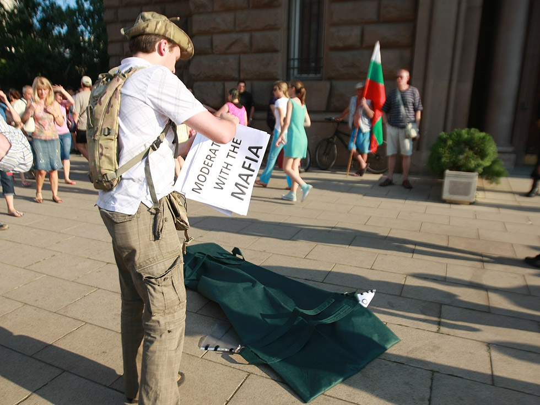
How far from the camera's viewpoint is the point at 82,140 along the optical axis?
20.8ft

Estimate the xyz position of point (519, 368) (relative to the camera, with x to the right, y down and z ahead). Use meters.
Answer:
(1.52, 1.01, 2.51)

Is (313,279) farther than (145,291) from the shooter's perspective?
Yes

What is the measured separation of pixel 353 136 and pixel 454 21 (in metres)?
3.00

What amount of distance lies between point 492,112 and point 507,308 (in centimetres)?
716

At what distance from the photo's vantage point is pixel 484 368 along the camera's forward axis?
251 centimetres

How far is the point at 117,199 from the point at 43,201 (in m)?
5.70

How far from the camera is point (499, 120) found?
903cm

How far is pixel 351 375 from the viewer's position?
2.42 m

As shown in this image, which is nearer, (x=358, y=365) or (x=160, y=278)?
(x=160, y=278)

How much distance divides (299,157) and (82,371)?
15.3ft

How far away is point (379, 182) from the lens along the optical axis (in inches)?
324

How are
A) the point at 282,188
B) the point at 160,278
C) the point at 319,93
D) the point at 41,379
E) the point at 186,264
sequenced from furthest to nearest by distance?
the point at 319,93 > the point at 282,188 > the point at 186,264 > the point at 41,379 > the point at 160,278

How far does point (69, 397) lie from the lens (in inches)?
89.0

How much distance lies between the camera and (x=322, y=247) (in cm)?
457

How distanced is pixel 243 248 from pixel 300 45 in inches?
281

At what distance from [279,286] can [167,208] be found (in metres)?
1.68

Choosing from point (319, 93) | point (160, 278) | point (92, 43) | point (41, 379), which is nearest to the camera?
point (160, 278)

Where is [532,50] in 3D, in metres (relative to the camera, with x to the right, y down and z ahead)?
(6.10, -3.52, 9.56)

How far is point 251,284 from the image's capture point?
10.5ft

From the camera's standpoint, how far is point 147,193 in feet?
6.02

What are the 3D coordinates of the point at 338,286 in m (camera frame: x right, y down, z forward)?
(0.59, 0.73, 3.58)

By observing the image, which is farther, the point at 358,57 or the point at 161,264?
the point at 358,57
